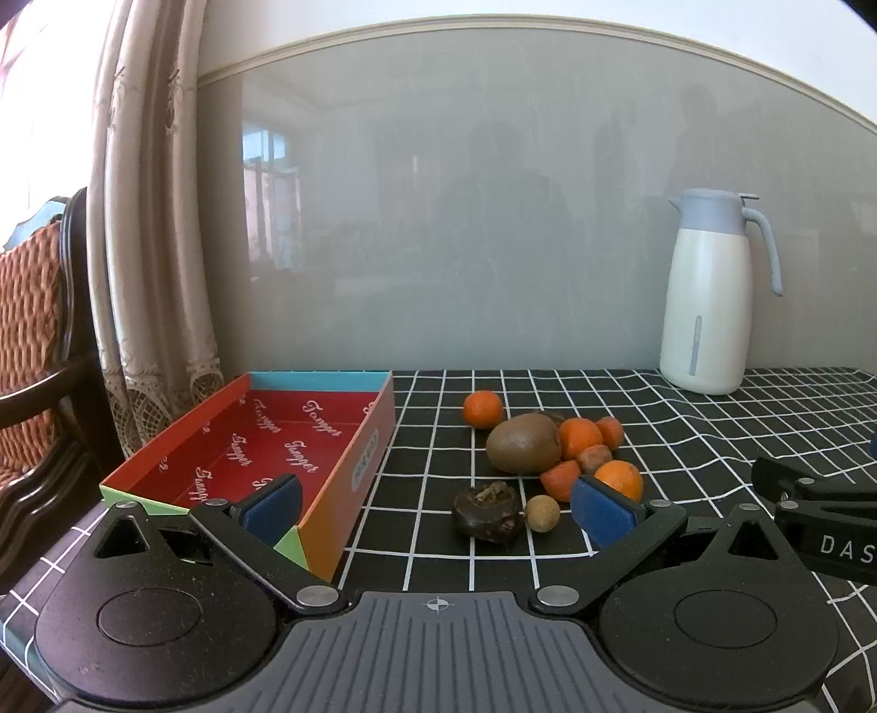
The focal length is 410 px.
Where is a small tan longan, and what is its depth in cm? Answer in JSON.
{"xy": [543, 513], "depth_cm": 25.3}
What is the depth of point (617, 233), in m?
0.522
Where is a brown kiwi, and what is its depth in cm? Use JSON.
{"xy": [524, 443], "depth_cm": 30.4}
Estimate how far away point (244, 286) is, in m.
0.602
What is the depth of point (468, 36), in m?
0.446
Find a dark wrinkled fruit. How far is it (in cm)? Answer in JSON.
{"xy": [488, 511], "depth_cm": 25.0}
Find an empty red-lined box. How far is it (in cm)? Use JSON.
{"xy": [274, 439], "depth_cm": 38.7}
